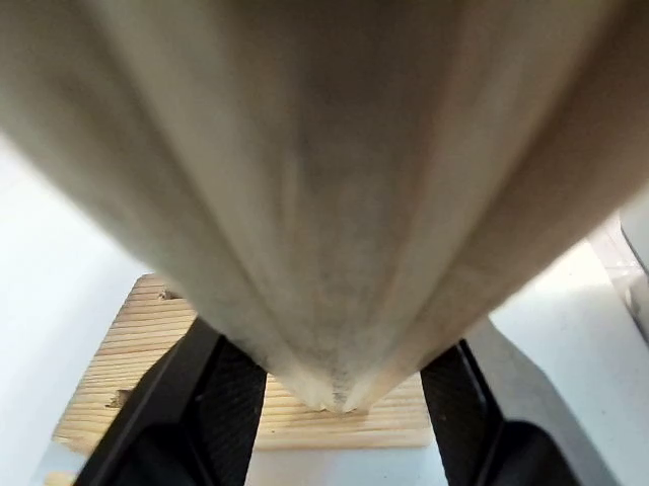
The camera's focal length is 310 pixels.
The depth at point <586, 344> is 8.0 inches.
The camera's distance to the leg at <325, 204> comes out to 1.7 inches.
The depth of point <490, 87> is 1.3 inches.
